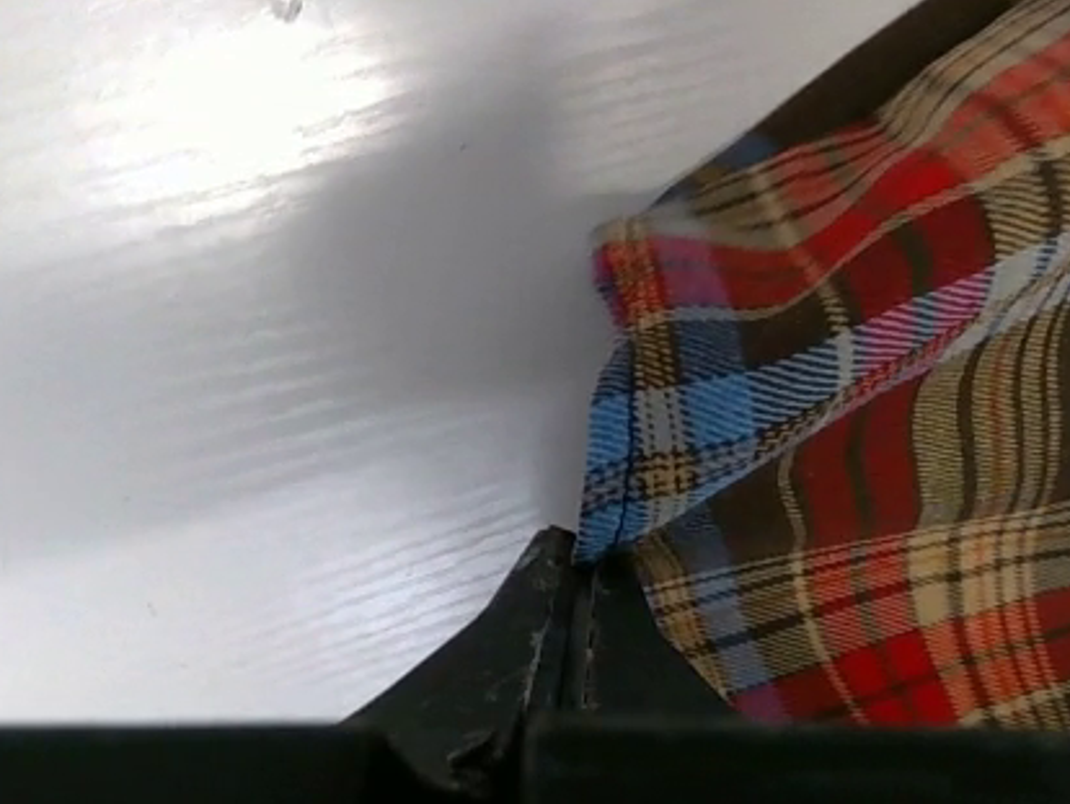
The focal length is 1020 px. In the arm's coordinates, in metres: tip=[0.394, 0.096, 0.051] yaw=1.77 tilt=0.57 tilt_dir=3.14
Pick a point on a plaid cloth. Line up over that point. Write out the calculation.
Plaid cloth: at (1022, 402)
Where the gripper would land: (564, 476)
Offset right in the picture ≈ 0.077 m
Offset up in the picture ≈ 0.017 m
Picture right, in the arm's axes = (cos(yaw), sin(yaw)) = (cos(1.77), sin(1.77)) = (-0.198, 0.980)
Picture up, in the arm's axes = (-sin(yaw), cos(yaw)) = (-0.980, -0.198)
Move = offset right * picture right + offset up * picture up = 0.077 * (-0.198, 0.980) + 0.017 * (-0.980, -0.198) = (-0.032, 0.072) m
New position = tip + move = (0.394, 0.096) + (-0.032, 0.072) = (0.362, 0.168) m
Distance to move = sqrt((-0.032)^2 + 0.072^2) = 0.079 m
Lined up to begin with (within 0.02 m)? 0.079 >= 0.02, so no
